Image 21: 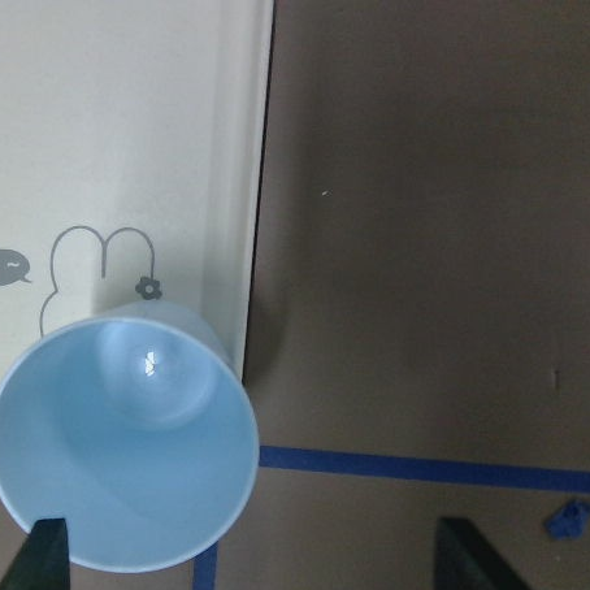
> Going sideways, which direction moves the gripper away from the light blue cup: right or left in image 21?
right
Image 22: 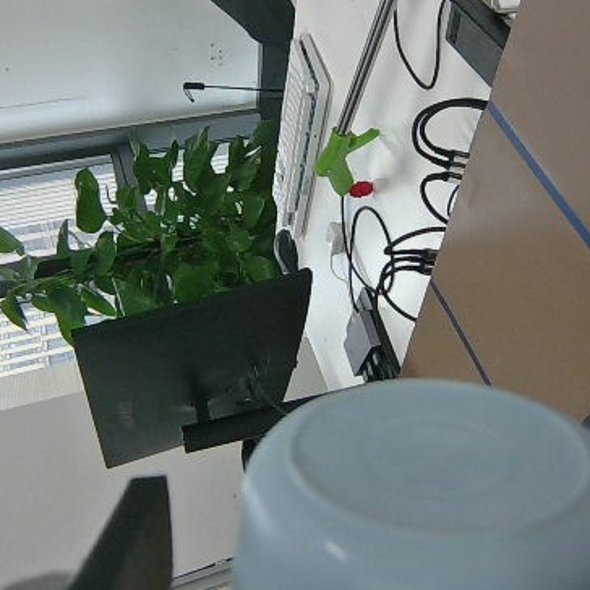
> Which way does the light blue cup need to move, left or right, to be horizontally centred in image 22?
left
